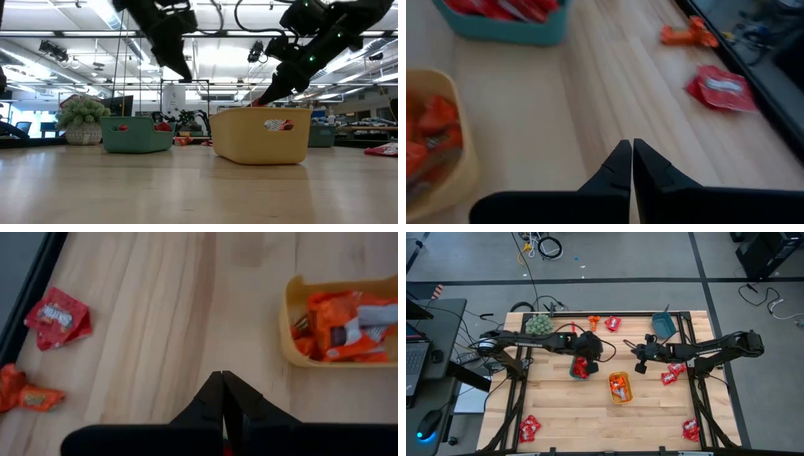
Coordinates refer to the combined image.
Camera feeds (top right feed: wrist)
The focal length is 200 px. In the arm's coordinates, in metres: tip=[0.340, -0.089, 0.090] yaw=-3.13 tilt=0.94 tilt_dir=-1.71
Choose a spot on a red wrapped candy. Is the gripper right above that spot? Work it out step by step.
Red wrapped candy: at (723, 88)
Where the gripper would land: (596, 188)
Error right in the picture ~ 0.173 m
Error up in the picture ~ 0.138 m
Picture right, in the arm's axes = (cos(yaw), sin(yaw)) = (cos(-3.13), sin(-3.13)) = (-1.000, -0.012)
Picture up, in the arm's axes = (-sin(yaw), cos(yaw)) = (0.012, -1.000)
Move = error right * picture right + error up * picture up = 0.173 * (-1.000, -0.012) + 0.138 * (0.012, -1.000) = (-0.171, -0.140) m
Goal = tip + move = (0.340, -0.089) + (-0.171, -0.140) = (0.169, -0.229) m
Length of the move = sqrt((-0.171)**2 + (-0.140)**2) = 0.221 m
Lined up (within 0.02 m)? 0.221 >= 0.02, so no
